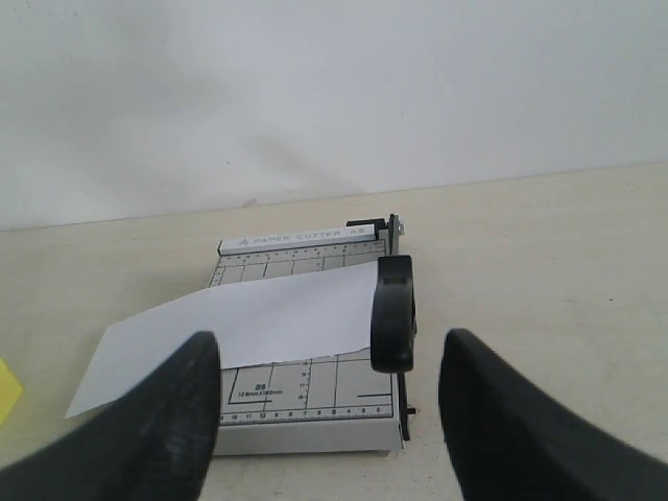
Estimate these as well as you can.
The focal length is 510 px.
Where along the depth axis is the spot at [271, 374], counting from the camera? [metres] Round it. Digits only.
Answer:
0.39
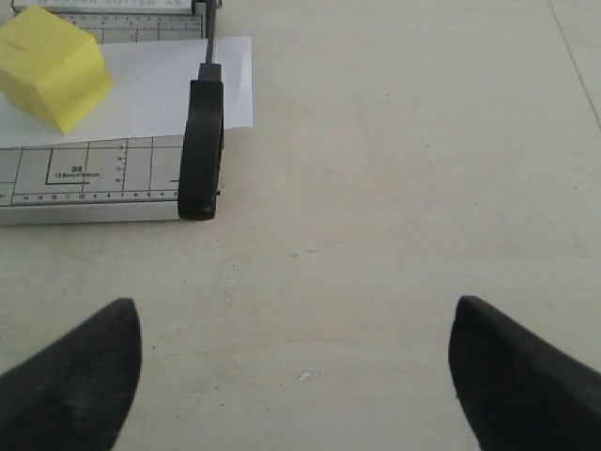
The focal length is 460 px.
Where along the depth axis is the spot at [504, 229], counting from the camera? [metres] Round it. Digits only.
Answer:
0.42
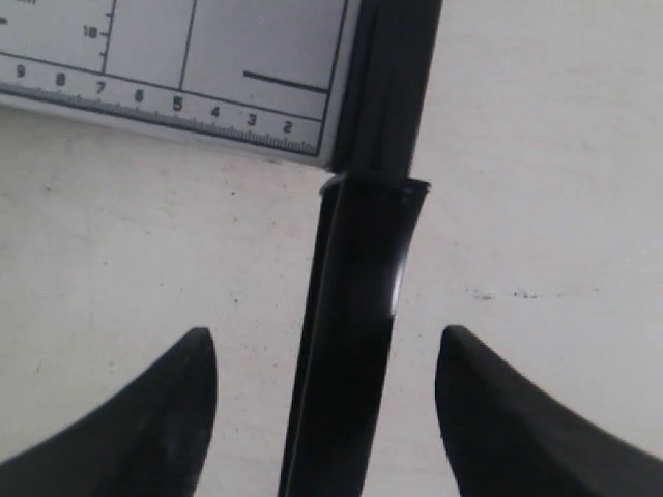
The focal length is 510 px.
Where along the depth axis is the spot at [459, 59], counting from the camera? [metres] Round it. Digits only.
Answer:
0.18
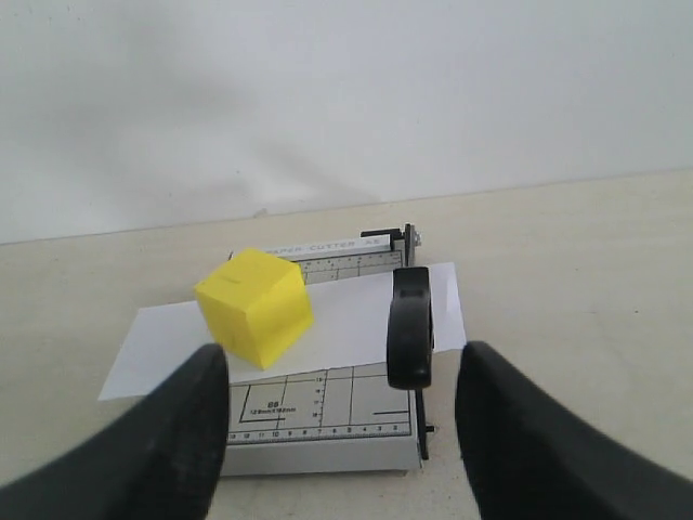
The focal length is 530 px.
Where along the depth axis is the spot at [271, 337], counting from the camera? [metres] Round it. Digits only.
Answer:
0.40
